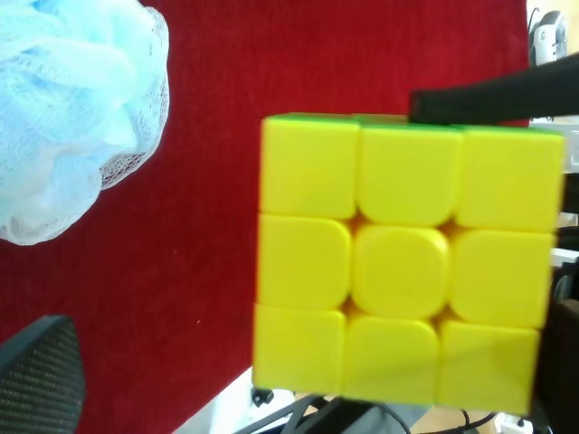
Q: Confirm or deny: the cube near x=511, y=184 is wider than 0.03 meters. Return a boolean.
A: False
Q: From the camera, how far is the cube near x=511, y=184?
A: Somewhere near 11.0 centimeters.
